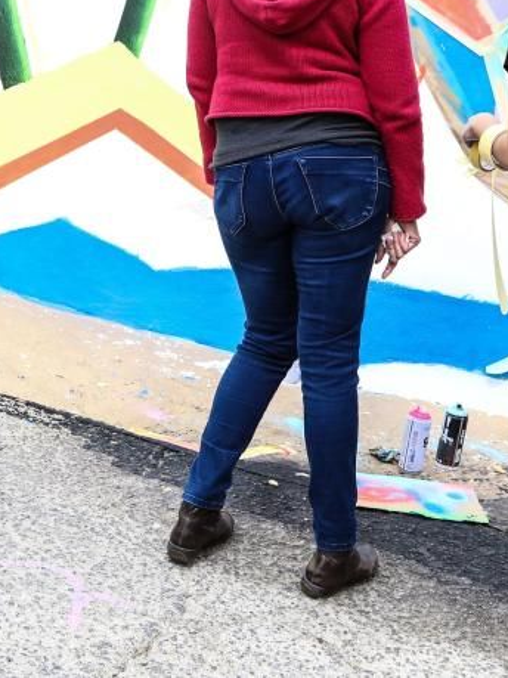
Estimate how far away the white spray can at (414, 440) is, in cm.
359.6
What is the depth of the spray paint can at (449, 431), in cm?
364.6
